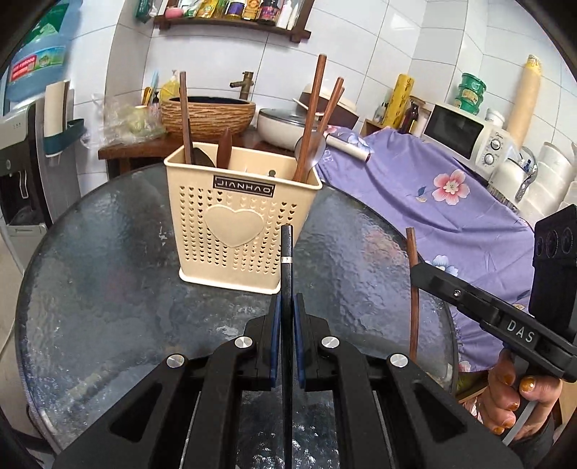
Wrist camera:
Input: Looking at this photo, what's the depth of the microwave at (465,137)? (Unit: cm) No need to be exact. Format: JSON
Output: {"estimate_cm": 65}
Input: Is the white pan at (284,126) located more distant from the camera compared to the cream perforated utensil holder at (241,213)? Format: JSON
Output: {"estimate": true}
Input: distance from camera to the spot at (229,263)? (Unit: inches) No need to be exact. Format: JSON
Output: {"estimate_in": 10}
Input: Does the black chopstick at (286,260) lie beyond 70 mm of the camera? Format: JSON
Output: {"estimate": true}
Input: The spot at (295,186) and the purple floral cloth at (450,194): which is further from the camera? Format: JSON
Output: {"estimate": "purple floral cloth at (450,194)"}
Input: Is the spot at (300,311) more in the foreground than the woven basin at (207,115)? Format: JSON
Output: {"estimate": true}
